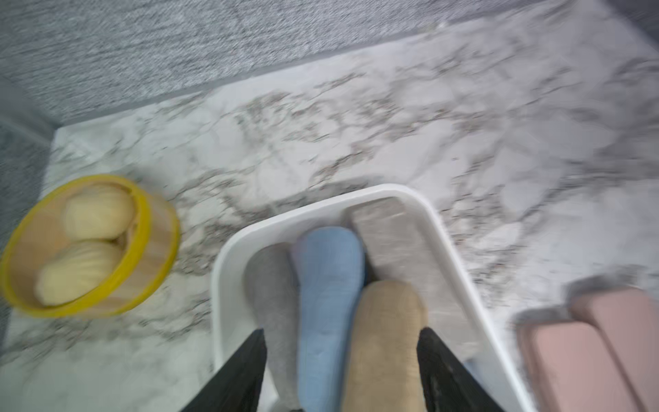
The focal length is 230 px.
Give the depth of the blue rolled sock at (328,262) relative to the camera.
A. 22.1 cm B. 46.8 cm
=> A. 22.1 cm
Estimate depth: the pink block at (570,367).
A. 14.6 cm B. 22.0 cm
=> B. 22.0 cm
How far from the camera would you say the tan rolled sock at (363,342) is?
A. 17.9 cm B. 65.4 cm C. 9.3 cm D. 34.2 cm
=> A. 17.9 cm
